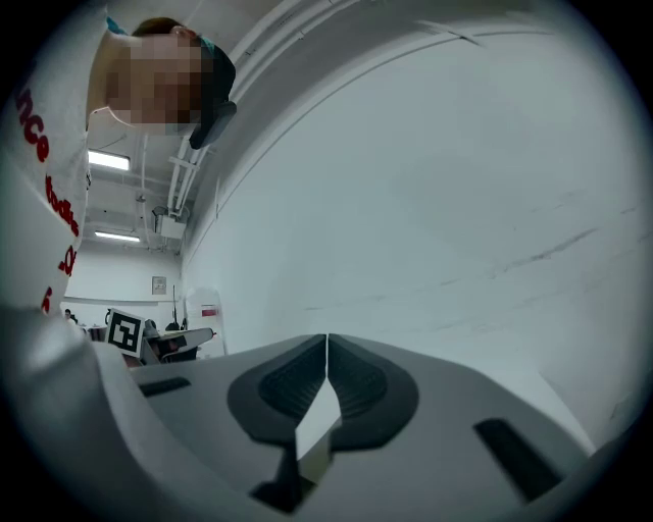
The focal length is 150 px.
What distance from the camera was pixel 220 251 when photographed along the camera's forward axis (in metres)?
1.14

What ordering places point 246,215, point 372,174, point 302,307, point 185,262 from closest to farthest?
point 372,174 → point 302,307 → point 246,215 → point 185,262

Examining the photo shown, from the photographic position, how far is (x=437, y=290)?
1.053 feet

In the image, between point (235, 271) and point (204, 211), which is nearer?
point (235, 271)

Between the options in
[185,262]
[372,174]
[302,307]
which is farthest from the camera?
[185,262]

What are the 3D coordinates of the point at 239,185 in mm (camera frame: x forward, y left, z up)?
(1057, 709, 592)

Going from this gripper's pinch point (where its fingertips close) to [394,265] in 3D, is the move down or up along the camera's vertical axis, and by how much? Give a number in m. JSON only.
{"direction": "up", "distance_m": 0.037}

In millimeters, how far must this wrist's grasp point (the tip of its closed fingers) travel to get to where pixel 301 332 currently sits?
511

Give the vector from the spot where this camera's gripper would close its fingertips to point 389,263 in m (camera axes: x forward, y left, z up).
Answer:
(0.289, -0.169, 0.042)

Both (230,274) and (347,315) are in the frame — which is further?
(230,274)

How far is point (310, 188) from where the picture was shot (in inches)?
23.15

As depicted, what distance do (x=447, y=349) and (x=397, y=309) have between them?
0.536 feet

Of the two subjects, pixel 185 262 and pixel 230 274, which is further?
pixel 185 262

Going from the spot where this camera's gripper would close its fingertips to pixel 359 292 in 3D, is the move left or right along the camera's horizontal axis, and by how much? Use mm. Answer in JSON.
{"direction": "right", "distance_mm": 97}

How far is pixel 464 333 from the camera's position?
0.27 meters

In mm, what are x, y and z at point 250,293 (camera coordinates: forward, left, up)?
(792, 432, -187)

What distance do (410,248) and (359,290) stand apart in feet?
0.60

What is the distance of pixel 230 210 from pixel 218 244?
32.4cm

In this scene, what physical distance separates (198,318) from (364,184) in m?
1.41

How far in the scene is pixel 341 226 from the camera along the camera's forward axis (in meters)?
0.49

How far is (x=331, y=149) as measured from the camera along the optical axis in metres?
0.55

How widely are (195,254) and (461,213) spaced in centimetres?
280.5

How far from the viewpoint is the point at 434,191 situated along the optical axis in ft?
1.10

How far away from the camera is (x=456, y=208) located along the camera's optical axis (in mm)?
304

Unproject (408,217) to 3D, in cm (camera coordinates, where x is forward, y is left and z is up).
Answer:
(37.3, -21.1, 11.0)

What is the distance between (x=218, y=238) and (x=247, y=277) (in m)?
0.72

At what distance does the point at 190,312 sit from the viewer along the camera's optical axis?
36.74 inches
